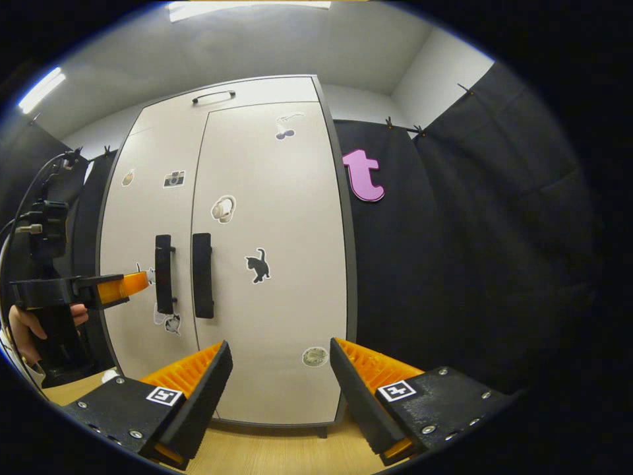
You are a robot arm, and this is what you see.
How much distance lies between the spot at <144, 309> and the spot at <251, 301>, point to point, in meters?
0.208 meters
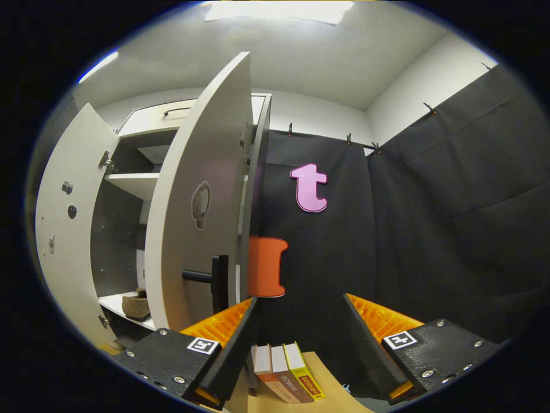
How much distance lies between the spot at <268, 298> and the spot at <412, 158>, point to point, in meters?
0.957 meters
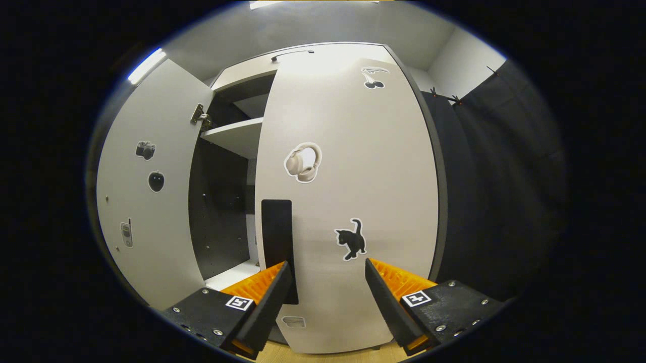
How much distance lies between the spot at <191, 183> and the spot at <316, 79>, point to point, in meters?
0.374 meters
